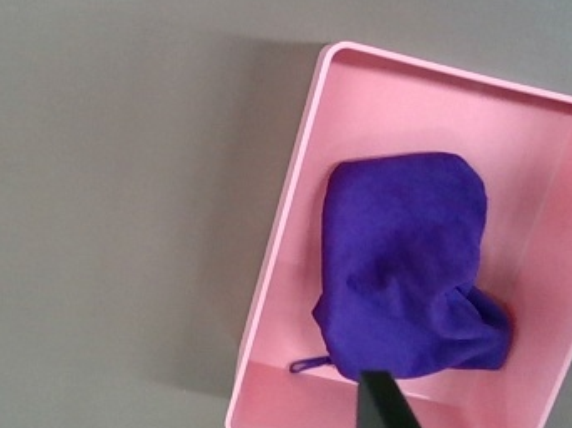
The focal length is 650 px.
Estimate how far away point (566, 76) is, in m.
0.530
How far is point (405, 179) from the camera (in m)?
0.552
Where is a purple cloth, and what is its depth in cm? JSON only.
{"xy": [400, 308], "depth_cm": 55.6}
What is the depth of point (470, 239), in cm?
55.3
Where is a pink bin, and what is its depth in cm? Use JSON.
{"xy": [564, 163], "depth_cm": 54.3}
